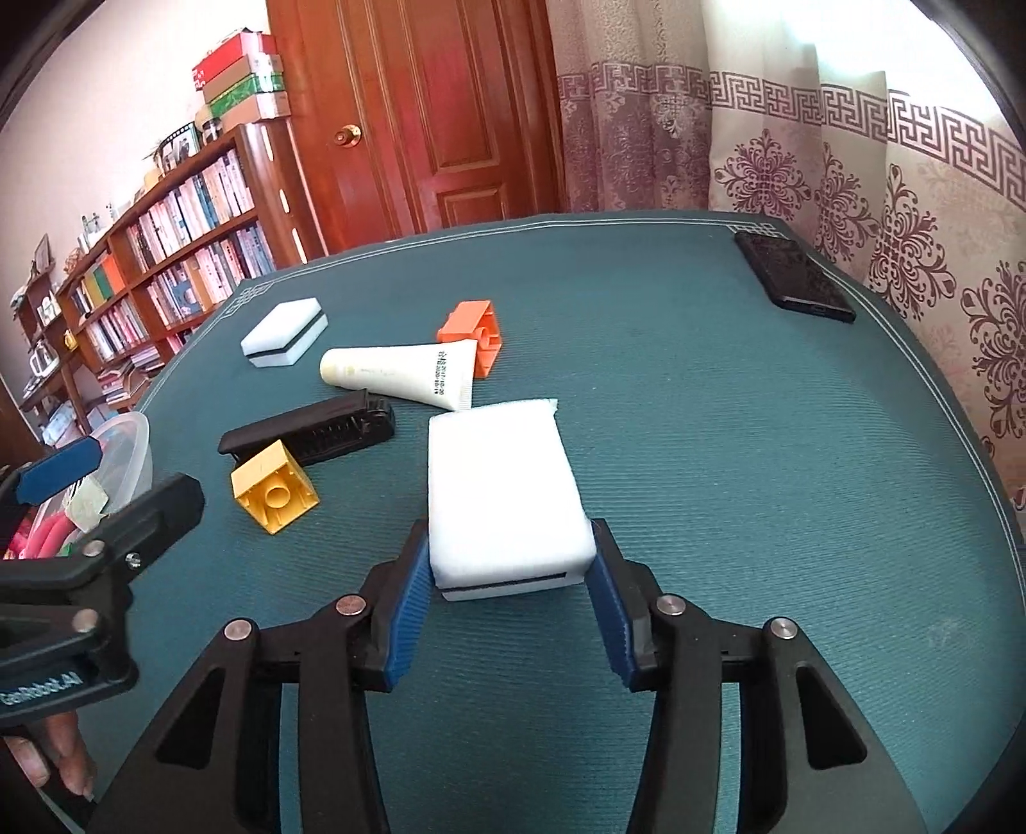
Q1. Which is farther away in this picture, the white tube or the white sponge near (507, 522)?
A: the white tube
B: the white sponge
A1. A

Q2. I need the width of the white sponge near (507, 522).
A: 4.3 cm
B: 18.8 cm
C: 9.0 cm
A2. A

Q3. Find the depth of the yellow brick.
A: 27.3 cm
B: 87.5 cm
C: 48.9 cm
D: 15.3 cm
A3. D

